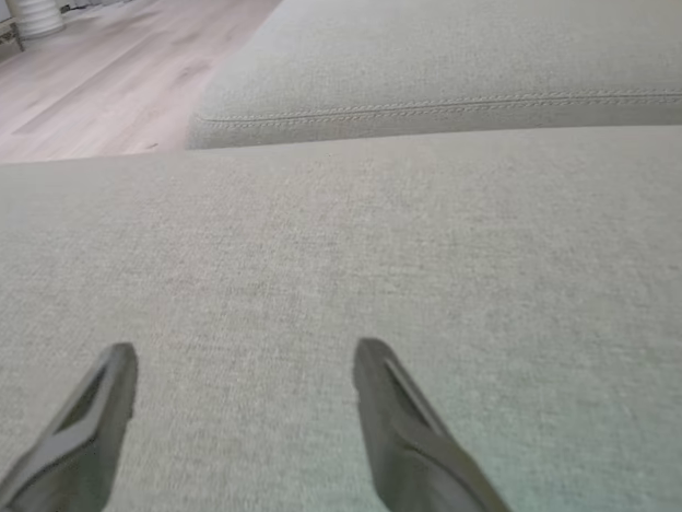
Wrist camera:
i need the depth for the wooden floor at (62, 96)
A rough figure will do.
Close to 1.87 metres.
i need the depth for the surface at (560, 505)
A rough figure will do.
Close to 0.13 metres.
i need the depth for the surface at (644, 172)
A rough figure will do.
Close to 0.27 metres.
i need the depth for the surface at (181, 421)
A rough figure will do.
Close to 0.15 metres.
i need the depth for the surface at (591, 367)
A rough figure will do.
Close to 0.17 metres.
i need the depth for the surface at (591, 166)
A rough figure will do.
Close to 0.28 metres.
